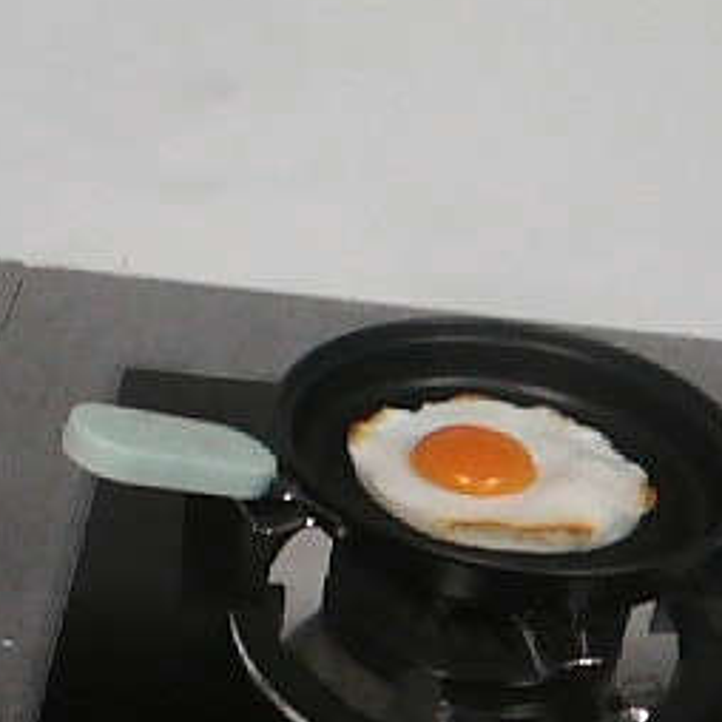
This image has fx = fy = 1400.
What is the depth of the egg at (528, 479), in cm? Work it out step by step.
Real size: about 10.6 cm
Edges: (348, 449), (653, 500)
Size in pixels = sqrt((653 - 348)^2 + (500 - 449)^2) = 309 px
Depth = focal length * real size / size in pixels = 1400 * 10.6 / 309 = 48.0 cm
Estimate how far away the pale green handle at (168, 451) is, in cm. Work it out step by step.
Real size: about 6.2 cm
Edges: (62, 435), (276, 469)
Size in pixels = sqrt((276 - 62)^2 + (469 - 435)^2) = 217 px
Depth = focal length * real size / size in pixels = 1400 * 6.2 / 217 = 40.0 cm
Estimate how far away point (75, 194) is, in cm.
68.6
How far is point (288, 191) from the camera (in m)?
0.687
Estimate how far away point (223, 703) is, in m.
0.468
